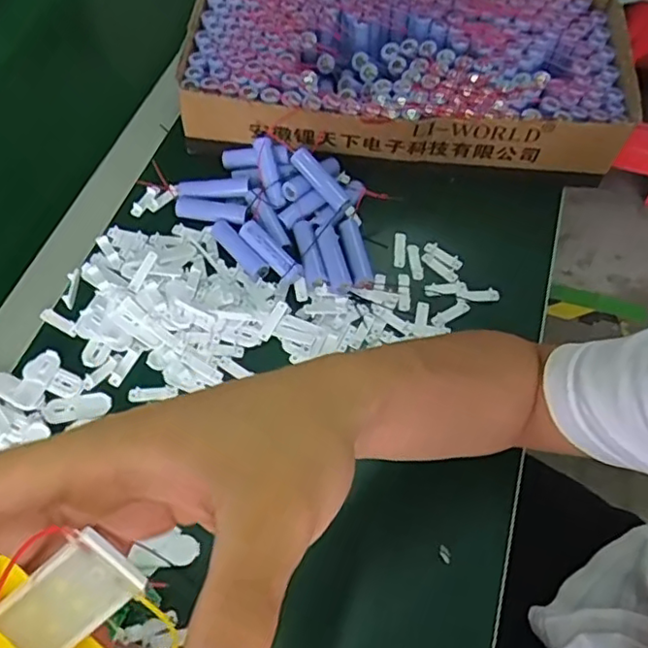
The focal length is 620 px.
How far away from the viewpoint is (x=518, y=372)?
0.38 metres

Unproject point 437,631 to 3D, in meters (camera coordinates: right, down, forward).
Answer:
(0.115, 0.312, 0.630)

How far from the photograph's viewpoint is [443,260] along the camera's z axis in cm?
55.1

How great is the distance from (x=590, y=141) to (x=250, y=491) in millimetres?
478

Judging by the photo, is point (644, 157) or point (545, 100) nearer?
point (545, 100)

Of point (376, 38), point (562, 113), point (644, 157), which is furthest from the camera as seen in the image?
point (644, 157)

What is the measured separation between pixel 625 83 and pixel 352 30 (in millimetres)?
250

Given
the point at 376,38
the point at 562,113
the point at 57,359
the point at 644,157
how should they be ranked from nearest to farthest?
the point at 57,359, the point at 562,113, the point at 376,38, the point at 644,157

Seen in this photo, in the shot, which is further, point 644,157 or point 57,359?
point 644,157

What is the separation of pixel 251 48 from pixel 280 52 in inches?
1.08

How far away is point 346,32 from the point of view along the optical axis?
1.935 ft

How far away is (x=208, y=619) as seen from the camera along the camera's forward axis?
0.14 metres

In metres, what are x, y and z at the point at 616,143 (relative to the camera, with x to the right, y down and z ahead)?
(0.252, -0.156, 0.534)

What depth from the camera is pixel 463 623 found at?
2.052ft

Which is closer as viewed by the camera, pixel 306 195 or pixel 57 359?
pixel 57 359

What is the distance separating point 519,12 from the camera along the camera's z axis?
0.57 metres

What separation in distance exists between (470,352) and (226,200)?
292mm

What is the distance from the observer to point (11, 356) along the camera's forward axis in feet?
1.59

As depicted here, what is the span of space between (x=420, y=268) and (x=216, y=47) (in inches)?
10.79

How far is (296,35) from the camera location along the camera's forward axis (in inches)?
22.66

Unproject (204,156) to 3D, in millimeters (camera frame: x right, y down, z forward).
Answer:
(-116, -162, 599)

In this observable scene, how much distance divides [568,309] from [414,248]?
0.89m

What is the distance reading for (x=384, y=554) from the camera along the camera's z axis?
640 millimetres
